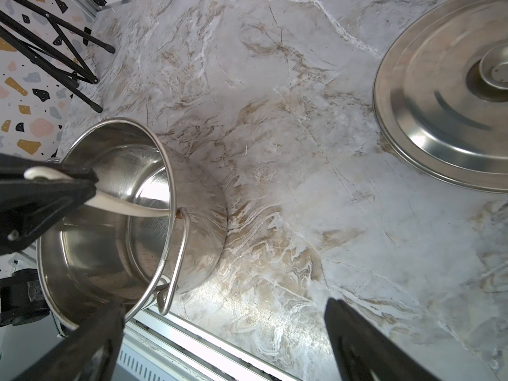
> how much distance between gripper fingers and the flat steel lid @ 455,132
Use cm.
around 35.7cm
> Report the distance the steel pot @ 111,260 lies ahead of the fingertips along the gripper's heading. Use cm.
around 24.1cm
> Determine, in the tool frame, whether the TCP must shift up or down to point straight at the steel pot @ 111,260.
down
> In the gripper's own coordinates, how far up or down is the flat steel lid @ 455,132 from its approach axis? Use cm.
2.8cm up
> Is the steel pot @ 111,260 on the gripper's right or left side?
left
